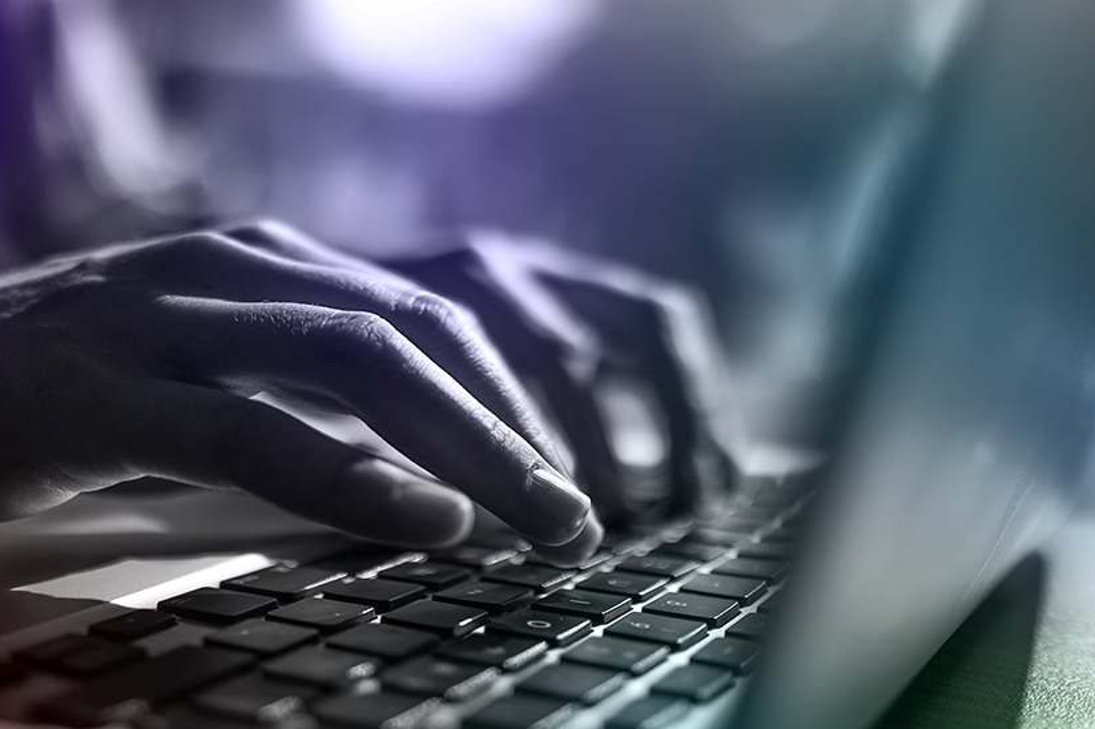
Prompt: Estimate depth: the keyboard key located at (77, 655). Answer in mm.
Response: 184 mm

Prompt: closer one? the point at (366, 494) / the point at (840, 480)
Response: the point at (840, 480)

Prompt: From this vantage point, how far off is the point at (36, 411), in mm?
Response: 250 mm

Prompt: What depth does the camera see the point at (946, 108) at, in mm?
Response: 165 mm

